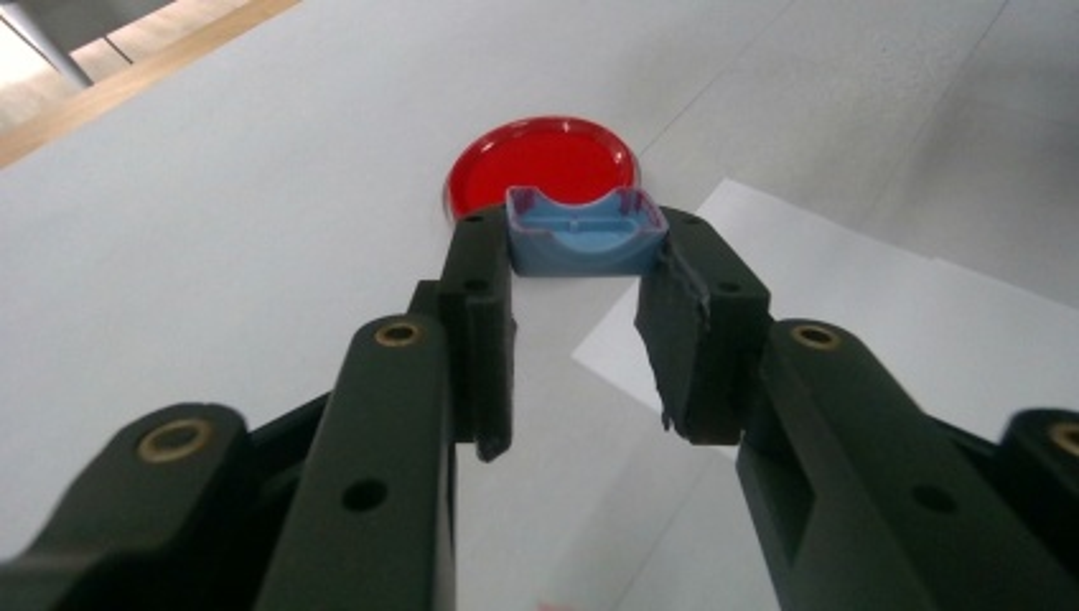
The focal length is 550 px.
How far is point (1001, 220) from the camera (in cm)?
19.8
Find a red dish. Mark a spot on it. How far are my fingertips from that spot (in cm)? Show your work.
Where the fingertips would meet: at (564, 281), depth: about 10.8 cm
Red dish: at (543, 166), depth: about 22.8 cm
Ahead = object depth - fingertip depth = 22.8 - 10.8 = 12.0 cm
Right of the fingertips: about -0.3 cm
Down from the fingertips: about -5.3 cm
Distance = sqrt(ahead^2 + right^2 + down^2) = sqrt(12.0^2 + (-0.3)^2 + (-5.3)^2) = 13.1 cm
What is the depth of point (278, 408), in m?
0.189
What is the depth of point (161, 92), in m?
0.335
